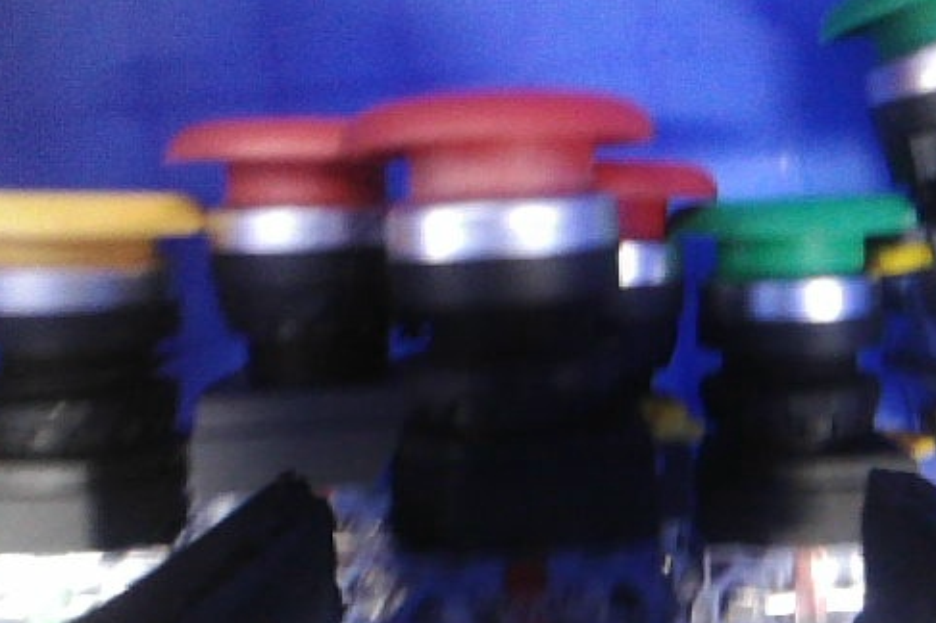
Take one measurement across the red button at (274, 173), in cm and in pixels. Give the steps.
True size ≈ 1.2 cm
Opposite edges: (274, 118), (274, 204)
Size in pixels = 204 - 118 = 86 px
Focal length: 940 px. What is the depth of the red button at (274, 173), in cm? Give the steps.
Distance = focal length · true size / size in pixels = 940 · 1.2 / 86 = 13.1 cm
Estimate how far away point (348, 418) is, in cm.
13.1
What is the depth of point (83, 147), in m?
0.153
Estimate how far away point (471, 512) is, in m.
0.110
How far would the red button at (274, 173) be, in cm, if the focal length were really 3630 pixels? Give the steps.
Distance = focal length · true size / size in pixels = 3630 · 1.2 / 86 = 50.7 cm
